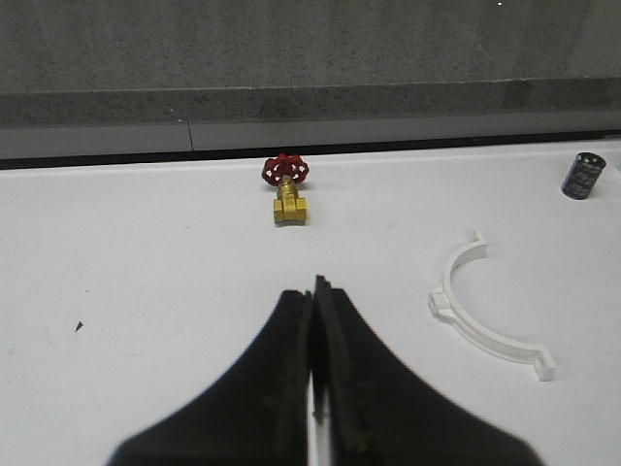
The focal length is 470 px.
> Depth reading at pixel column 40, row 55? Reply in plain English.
Estimated at 55.6 cm.
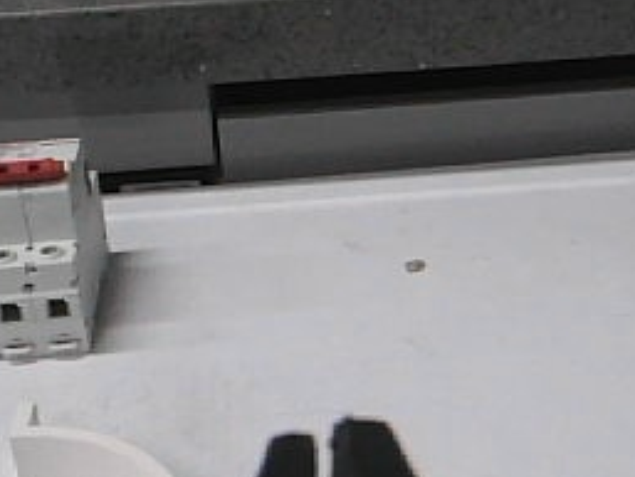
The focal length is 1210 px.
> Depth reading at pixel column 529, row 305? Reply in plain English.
Estimated at 48.3 cm.
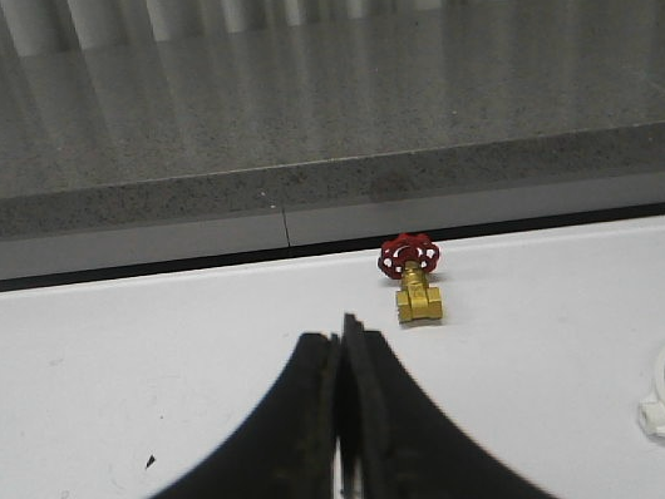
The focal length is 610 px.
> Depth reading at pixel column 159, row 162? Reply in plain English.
Estimated at 57.2 cm.
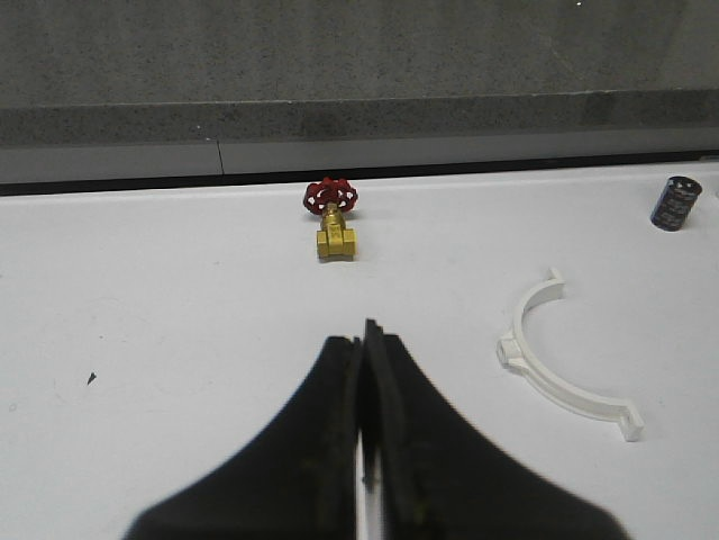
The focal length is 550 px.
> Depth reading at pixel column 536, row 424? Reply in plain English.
Estimated at 38.2 cm.
